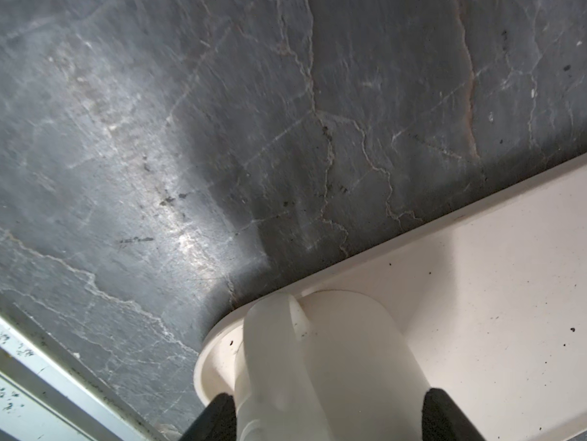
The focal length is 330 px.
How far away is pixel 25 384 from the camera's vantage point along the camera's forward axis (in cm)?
14.4

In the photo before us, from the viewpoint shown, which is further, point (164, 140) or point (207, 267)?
point (207, 267)

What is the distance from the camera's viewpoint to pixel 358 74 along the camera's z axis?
0.108 meters

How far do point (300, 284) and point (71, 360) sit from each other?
0.318ft

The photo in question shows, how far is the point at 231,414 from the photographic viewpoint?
0.091m

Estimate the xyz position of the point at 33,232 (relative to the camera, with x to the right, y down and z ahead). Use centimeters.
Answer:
(-8.3, 0.4, 11.6)

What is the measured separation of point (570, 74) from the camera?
0.392ft

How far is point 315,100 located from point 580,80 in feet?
0.364

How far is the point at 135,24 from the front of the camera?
0.094 metres

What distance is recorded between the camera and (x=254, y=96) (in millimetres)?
107

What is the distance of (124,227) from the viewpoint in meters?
0.120

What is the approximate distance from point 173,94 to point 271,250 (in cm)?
6.2

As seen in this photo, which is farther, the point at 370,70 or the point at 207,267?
the point at 207,267

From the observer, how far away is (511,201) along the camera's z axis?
4.86 inches

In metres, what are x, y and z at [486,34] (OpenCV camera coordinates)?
(0.068, -0.061, 0.108)

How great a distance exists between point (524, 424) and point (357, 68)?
308mm

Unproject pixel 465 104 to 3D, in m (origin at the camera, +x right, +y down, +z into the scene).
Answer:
(0.066, -0.041, 0.119)

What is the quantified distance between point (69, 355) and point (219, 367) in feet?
0.192

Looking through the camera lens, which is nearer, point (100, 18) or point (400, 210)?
point (100, 18)

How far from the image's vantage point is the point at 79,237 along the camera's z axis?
0.119 metres

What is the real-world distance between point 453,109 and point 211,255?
10.6 centimetres
